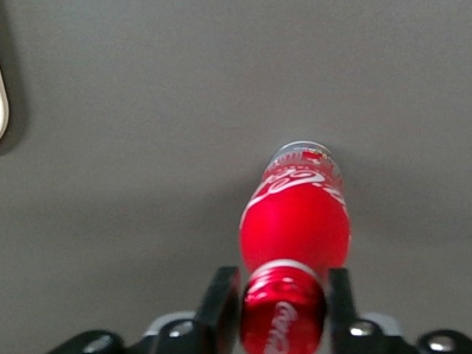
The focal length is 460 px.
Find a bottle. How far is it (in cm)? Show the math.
Location: (294, 223)
Edge pixels: (243, 254), (346, 254)
Size in pixels = 346 - 243 = 103 px
Physical size ≈ 4.0 cm
Depth = focal length × physical size / size in pixels = 460 × 4.0 / 103 = 17.9 cm
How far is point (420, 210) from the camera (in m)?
0.32
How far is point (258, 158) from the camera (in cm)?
31.2
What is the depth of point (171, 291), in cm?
32.7
